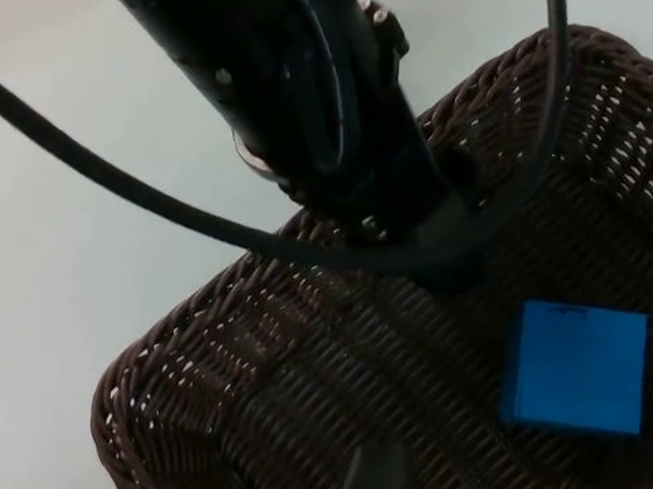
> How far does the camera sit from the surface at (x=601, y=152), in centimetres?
41.2
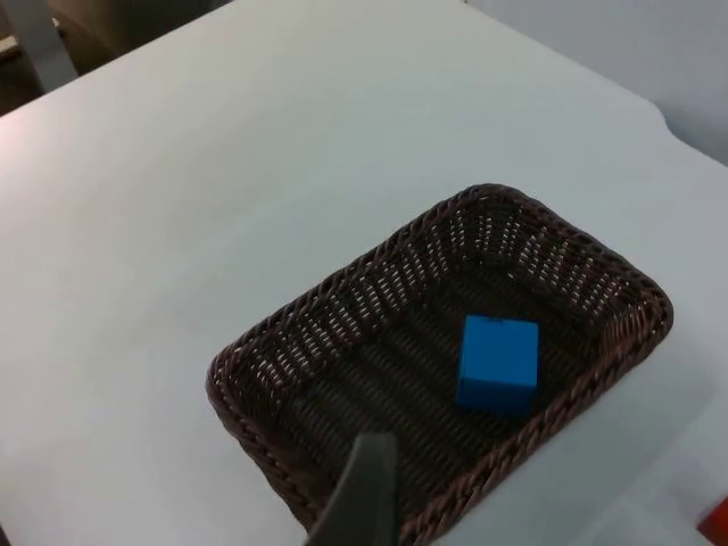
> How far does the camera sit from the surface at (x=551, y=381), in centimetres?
52.2
